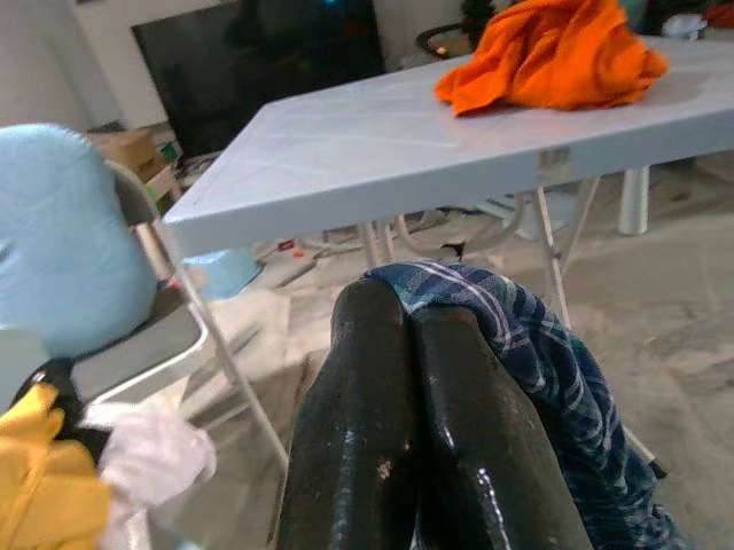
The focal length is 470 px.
distance from the surface at (577,52) to the surface at (676,450) is roughly 81cm
Behind the surface at (564,438), at a greater camera distance, sits the surface at (431,164), by 34cm.
In this image, the surface at (79,151) is behind the surface at (577,52) by roughly 43cm.
The estimated distance from the surface at (79,151) to the surface at (564,438) is 107cm.
From the viewpoint of this photo, the surface at (95,224) is 92cm away.
